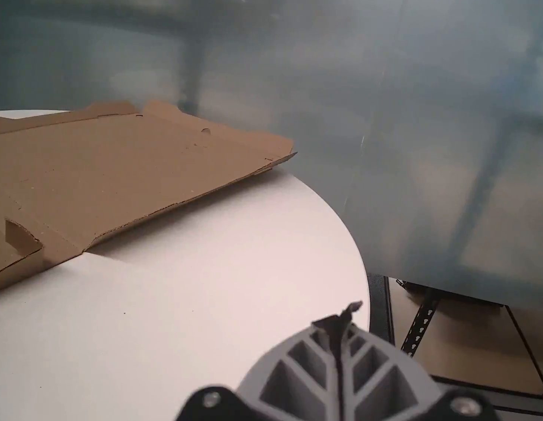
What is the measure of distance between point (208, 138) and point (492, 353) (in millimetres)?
1341

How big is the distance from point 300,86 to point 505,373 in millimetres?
1281

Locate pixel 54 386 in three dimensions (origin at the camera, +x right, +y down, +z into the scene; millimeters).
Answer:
(-155, 121, 245)

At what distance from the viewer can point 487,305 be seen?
5.057ft

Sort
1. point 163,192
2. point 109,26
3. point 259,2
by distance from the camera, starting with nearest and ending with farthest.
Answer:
point 163,192 → point 259,2 → point 109,26

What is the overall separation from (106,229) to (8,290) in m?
0.126

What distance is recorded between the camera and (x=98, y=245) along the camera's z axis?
39.9cm

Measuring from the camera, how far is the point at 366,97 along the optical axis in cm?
78.0

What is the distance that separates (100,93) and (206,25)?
1.097 ft

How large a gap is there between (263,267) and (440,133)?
1.888 feet

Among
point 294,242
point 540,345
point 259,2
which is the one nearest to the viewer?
point 294,242

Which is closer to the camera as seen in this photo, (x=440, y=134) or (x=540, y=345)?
(x=440, y=134)

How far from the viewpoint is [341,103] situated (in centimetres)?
80.0

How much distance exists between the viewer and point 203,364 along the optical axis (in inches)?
11.15

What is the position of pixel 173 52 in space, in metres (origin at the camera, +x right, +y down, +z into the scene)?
(-0.229, -0.362, 0.853)

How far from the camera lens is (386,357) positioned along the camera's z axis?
91 millimetres

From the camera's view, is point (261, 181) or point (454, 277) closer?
point (261, 181)

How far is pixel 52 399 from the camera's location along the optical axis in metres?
0.235

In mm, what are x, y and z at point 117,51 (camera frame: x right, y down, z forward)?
(-374, -379, 885)

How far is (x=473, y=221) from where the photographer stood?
82.4 centimetres

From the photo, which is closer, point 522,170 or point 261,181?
point 261,181

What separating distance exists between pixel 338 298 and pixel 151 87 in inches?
29.24

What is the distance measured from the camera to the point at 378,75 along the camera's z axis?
0.755m
